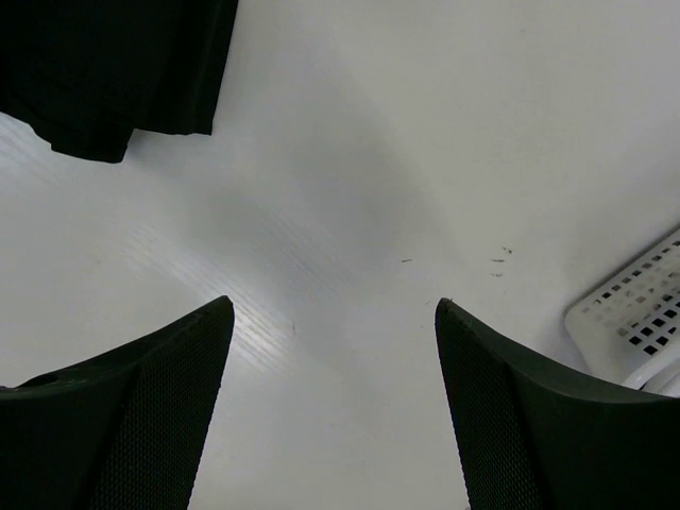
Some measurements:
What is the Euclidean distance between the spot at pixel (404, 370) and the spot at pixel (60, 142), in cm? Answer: approximately 29.6 cm
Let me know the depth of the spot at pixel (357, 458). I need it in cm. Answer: approximately 40.4 cm
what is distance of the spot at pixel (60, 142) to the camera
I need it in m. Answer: approximately 0.168 m
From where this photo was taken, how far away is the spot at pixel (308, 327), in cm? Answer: approximately 31.6 cm
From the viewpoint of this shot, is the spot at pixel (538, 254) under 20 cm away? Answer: no
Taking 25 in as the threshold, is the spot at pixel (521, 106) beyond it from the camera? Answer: no
